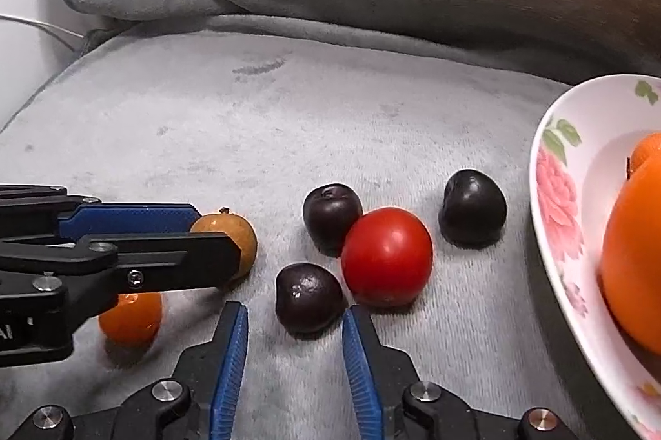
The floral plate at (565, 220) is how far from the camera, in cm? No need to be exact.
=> It's 11 centimetres away.
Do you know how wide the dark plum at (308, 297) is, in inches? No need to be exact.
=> Close to 1 inch.
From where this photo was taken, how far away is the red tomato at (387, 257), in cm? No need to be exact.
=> Around 12 centimetres.
